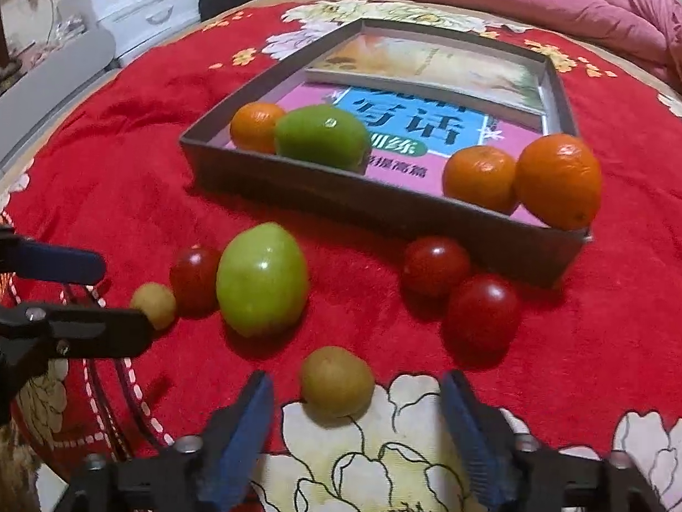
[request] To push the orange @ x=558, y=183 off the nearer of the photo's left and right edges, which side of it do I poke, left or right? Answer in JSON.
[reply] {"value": "left"}
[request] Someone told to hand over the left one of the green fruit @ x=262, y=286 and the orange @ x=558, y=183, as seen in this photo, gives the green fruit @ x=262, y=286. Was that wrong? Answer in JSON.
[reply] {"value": "no"}
